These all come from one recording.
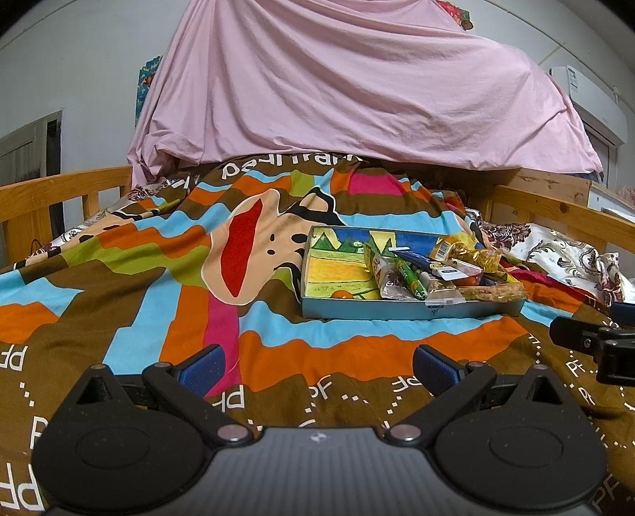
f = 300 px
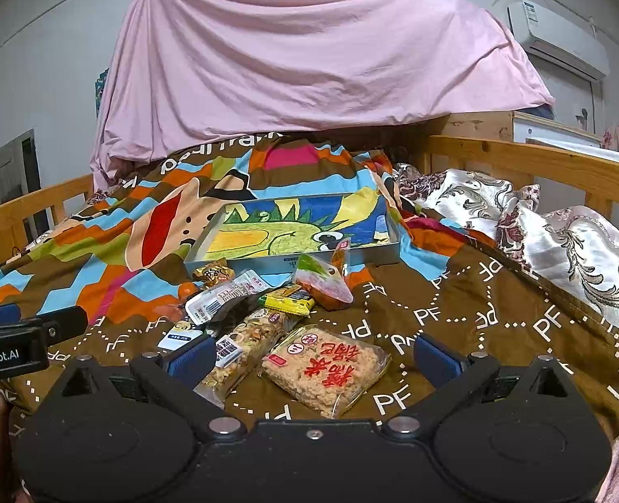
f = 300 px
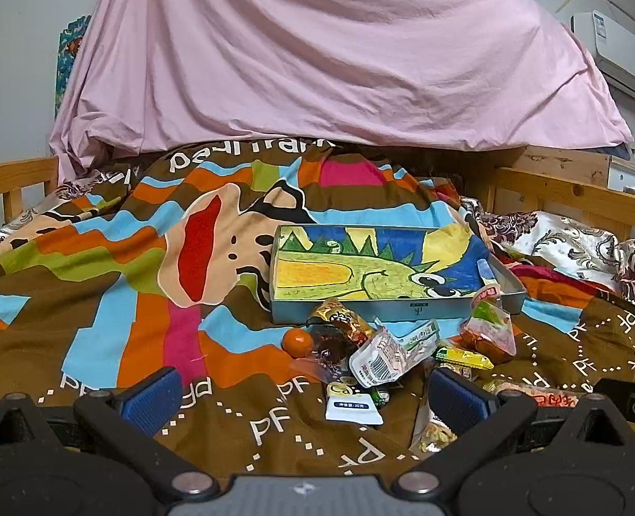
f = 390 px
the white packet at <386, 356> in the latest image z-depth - 0.348 meters.
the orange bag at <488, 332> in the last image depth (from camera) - 0.359 meters.
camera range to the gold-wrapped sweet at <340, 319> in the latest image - 0.394 meters.
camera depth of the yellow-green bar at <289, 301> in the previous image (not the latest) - 0.331 meters.
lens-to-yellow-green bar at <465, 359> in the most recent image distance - 0.333 meters.
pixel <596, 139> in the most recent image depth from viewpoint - 0.768 meters.
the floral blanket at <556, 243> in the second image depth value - 0.268 meters.
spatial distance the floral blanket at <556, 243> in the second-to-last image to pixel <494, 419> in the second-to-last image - 0.336 meters.
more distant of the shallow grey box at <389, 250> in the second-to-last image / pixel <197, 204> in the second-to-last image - Pixel <197, 204> in the second-to-last image.
